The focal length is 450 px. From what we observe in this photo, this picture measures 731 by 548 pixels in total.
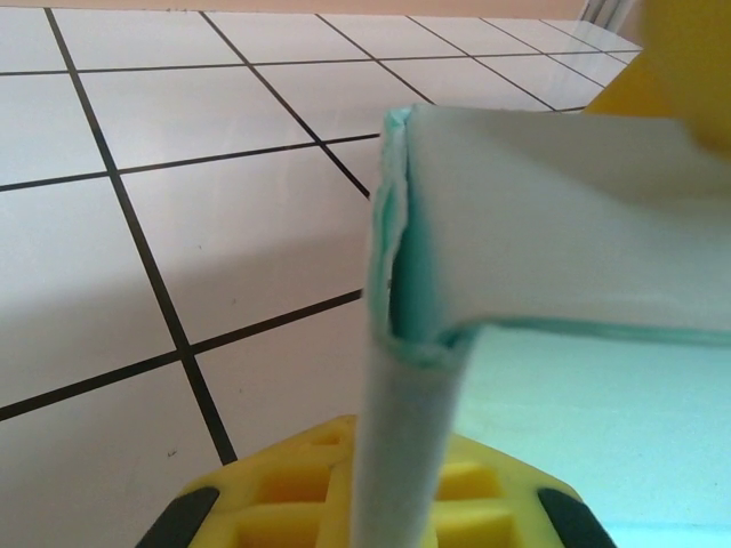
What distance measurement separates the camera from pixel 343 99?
0.918 ft

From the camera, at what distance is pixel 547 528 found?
0.183 ft

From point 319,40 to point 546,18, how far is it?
381 mm

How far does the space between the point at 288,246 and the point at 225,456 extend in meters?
0.085

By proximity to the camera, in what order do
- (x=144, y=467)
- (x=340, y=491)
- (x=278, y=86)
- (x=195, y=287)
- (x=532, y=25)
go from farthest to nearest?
(x=532, y=25)
(x=278, y=86)
(x=195, y=287)
(x=144, y=467)
(x=340, y=491)

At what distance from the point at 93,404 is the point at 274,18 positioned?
34.4 centimetres

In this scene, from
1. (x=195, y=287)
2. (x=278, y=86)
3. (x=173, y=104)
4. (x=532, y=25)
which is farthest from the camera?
(x=532, y=25)

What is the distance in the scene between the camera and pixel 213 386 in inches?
5.15

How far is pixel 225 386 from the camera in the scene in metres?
0.131

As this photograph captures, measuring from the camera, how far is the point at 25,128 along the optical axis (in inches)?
7.91

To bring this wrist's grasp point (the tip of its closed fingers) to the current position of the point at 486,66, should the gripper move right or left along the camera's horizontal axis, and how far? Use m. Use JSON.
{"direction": "right", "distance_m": 0.102}

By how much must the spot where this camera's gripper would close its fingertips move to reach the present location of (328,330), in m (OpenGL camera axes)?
(-0.013, 0.016, -0.059)

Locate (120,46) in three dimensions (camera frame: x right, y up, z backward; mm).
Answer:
(-150, 142, -276)

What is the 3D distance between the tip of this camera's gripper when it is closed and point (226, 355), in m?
0.063

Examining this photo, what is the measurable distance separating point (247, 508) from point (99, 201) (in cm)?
15.9

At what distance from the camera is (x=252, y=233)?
0.590ft

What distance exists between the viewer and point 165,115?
230mm

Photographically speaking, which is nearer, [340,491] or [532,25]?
[340,491]

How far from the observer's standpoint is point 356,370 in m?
0.144

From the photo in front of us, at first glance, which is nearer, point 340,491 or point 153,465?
point 340,491

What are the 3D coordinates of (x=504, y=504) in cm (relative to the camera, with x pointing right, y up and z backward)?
(1.9, -3.1, -6.0)

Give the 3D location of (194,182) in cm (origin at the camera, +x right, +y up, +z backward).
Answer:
(-7.3, 4.1, -19.6)

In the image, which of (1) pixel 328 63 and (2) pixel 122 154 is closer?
(2) pixel 122 154

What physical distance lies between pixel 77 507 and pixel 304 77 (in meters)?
0.266

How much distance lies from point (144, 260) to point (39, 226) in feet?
0.136

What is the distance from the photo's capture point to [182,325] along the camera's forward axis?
0.470ft

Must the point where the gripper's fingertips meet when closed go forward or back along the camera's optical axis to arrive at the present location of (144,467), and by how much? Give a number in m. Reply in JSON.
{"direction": "forward", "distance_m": 0.018}
